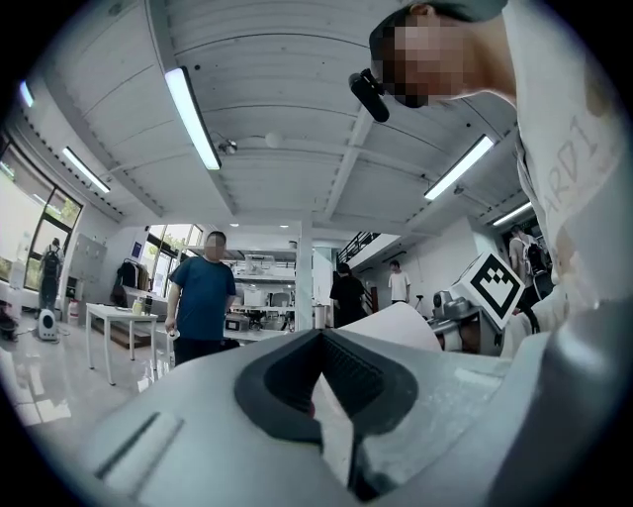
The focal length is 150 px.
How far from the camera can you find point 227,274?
131.2 centimetres

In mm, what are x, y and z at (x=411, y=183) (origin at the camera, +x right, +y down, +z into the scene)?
(1557, -1187, 2111)

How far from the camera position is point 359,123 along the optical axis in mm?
1241

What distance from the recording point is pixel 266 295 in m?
2.000

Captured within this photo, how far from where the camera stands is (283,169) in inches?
77.49

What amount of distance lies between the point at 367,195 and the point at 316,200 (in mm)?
927

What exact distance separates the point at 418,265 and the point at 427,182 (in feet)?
10.025

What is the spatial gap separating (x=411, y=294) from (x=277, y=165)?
521.4cm

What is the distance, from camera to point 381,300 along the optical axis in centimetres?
599.7

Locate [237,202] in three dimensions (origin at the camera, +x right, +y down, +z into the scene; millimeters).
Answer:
(-1580, -1022, 2616)

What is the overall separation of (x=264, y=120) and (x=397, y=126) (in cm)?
148.7

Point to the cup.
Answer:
[406, 323]

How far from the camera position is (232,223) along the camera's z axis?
281.8 cm

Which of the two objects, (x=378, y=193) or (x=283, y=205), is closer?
(x=378, y=193)

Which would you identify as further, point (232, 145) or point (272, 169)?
point (272, 169)

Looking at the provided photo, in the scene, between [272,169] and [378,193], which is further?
[378,193]

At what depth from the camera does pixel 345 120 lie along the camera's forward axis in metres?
1.288

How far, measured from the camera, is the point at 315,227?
313.7 cm
